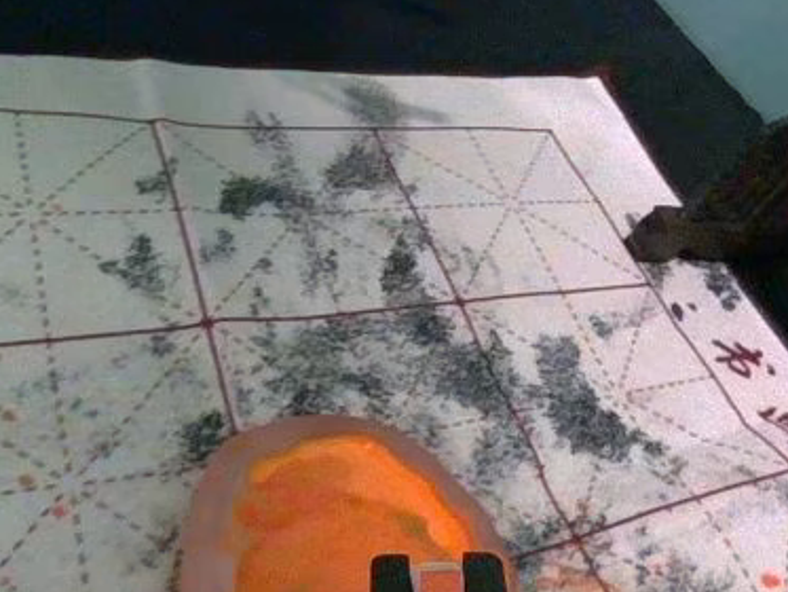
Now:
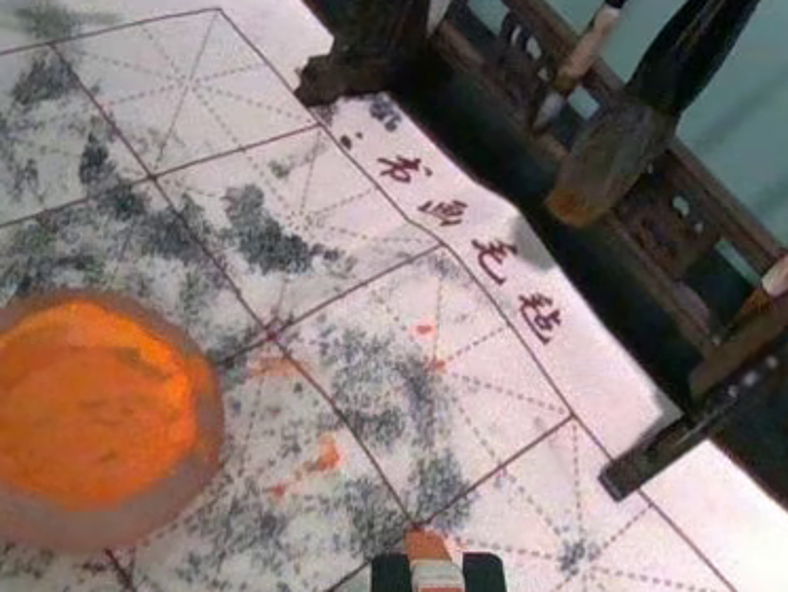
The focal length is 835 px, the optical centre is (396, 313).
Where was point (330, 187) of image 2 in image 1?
[657, 362]
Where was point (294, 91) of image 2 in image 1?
[624, 240]
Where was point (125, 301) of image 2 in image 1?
[412, 448]
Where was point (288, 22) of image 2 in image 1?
[622, 161]
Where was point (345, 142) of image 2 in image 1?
[676, 312]
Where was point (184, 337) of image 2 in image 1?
[479, 515]
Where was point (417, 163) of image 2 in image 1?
[758, 357]
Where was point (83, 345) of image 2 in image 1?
[362, 496]
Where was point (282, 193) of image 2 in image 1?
[601, 356]
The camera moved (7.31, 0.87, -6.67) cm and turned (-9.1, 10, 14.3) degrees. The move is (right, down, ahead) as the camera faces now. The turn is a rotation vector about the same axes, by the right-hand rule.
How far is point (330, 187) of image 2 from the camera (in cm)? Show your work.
In image 1: (657, 362)
Lens distortion: small
Corrected for the turn = (657, 362) rotated by (9.1, -10, -14.3) degrees = (494, 184)
Shift in x = 494 - 330 = 164 px
Pixels from centre = 494 - 396 = 98 px
Depth = (focal length * move right - pixels from centre * move ahead) / shift = (835 * 7.31 - 98 * (-6.67)) / 164 = (6103.85 - (-653.66)) / 164 = 6757.51 / 164 = 41.2 cm
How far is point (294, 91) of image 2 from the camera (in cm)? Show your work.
In image 1: (624, 240)
Lens distortion: small
Corrected for the turn = (624, 240) rotated by (9.1, -10, -14.3) degrees = (437, 72)
Shift in x = 437 - 294 = 143 px
Pixels from centre = 437 - 396 = 41 px
Depth = (focal length * move right - pixels from centre * move ahead) / shift = (835 * 7.31 - 41 * (-6.67)) / 143 = (6103.85 - (-273.47)) / 143 = 6377.32 / 143 = 44.6 cm
